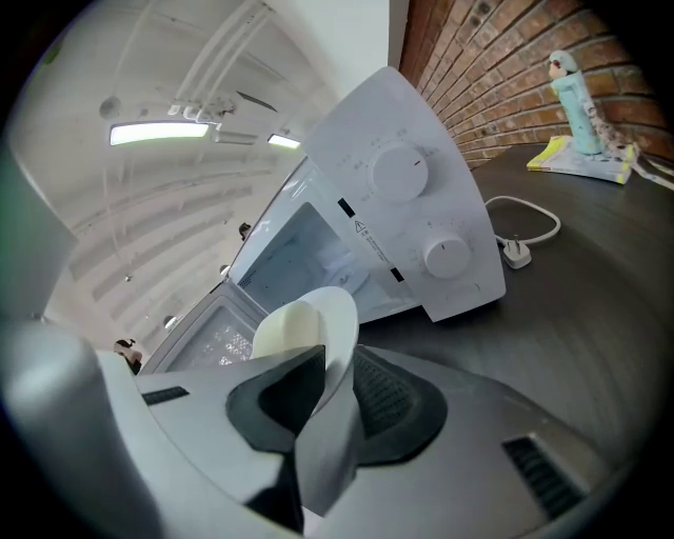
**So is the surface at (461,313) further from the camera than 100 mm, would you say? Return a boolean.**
true

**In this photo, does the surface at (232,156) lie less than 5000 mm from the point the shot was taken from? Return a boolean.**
true

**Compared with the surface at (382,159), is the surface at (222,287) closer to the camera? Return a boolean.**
false

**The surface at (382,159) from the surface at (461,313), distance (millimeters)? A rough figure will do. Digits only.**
202

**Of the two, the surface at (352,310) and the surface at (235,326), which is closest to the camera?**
surface at (352,310)

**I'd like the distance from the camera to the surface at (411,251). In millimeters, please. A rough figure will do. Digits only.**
135

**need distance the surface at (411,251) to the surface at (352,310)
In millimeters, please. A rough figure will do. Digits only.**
74

